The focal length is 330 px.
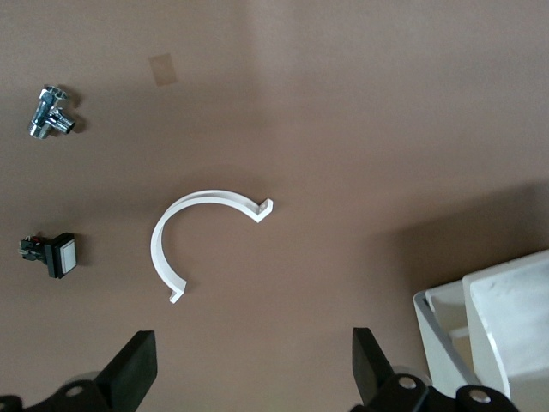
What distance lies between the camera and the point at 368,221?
0.445m

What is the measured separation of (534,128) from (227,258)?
0.421m

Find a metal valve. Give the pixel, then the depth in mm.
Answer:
[51,114], 355 mm

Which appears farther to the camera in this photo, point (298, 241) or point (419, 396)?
point (298, 241)

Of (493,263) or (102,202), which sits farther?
(493,263)

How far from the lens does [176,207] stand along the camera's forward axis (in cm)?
40.9

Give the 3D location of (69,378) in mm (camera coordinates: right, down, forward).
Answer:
(-336, 274, 534)

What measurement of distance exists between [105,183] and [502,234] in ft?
1.749

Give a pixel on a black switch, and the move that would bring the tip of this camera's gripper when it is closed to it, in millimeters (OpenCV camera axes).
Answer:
[54, 254], offset (-265, -7, 244)

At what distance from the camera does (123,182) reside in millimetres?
404

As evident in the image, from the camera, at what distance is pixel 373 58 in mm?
361

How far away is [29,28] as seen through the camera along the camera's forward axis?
332mm

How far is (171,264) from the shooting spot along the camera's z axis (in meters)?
0.457

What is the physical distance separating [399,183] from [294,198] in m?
0.135

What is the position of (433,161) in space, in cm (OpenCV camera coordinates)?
(19.6, -6.0, 41.4)

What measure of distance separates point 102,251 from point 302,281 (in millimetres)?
277

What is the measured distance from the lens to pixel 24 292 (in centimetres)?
46.2

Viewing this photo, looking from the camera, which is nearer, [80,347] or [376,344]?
[376,344]

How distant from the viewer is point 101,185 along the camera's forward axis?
404 millimetres
